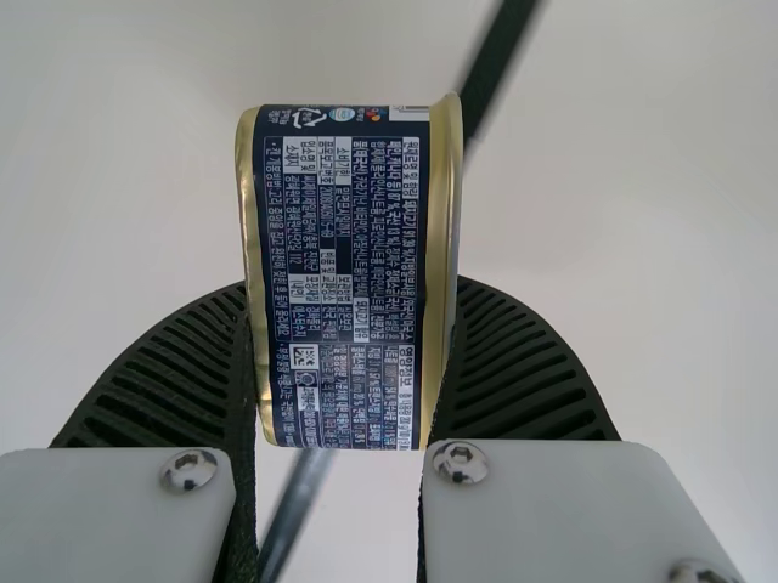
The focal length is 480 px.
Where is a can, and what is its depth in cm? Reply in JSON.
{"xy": [349, 188], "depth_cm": 9.9}
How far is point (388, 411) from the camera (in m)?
0.11
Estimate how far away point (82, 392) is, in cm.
25.7
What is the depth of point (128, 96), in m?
0.23
